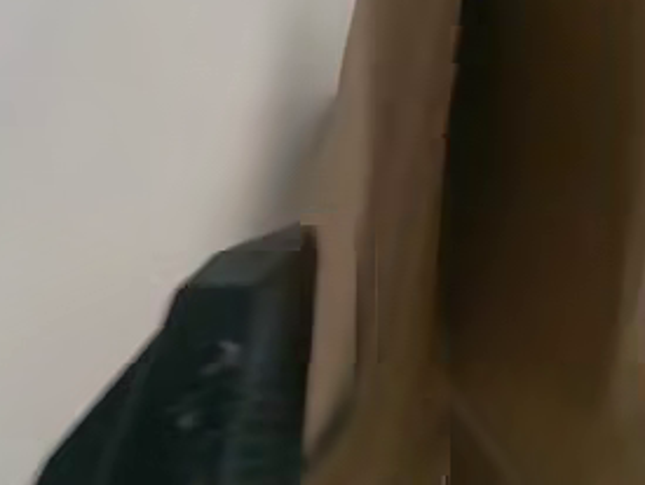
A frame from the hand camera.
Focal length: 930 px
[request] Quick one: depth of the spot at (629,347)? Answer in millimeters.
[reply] 113 mm
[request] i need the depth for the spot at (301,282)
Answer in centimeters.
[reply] 8.6 cm
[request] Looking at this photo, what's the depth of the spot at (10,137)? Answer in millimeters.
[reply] 280 mm
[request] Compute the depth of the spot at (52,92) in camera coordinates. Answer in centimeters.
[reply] 29.7 cm
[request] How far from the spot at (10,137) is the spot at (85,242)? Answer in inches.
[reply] 2.1 in
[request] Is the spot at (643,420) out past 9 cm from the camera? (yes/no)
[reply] yes
